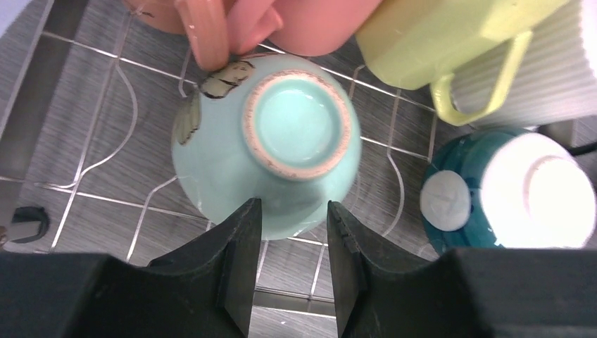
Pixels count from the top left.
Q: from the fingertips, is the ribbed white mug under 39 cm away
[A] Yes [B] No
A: [A] Yes
